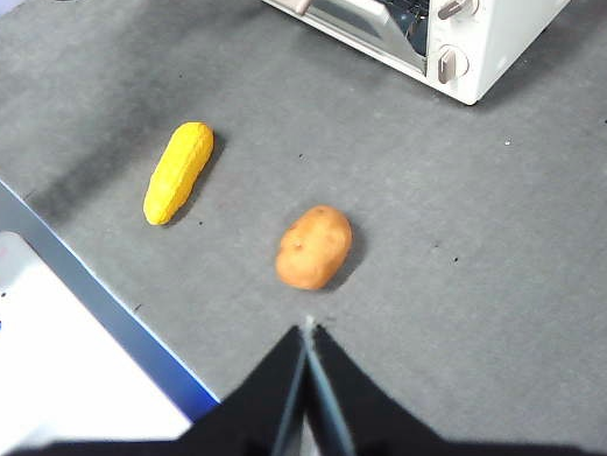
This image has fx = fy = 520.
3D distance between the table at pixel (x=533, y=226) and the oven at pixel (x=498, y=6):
0.211m
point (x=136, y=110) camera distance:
0.676m
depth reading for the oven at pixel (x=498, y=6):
0.472m
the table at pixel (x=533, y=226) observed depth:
0.524m
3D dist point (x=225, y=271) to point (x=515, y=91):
0.389m
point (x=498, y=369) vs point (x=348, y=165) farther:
point (x=348, y=165)
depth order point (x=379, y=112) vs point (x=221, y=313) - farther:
point (x=379, y=112)
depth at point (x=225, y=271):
0.548m
